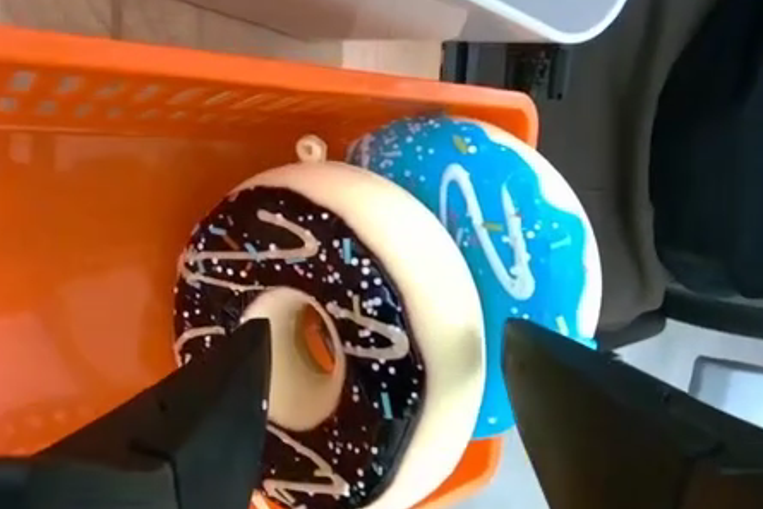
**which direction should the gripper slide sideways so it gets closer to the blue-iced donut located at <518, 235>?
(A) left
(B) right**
B

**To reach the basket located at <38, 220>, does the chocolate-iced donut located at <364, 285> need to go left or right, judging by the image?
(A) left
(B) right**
A

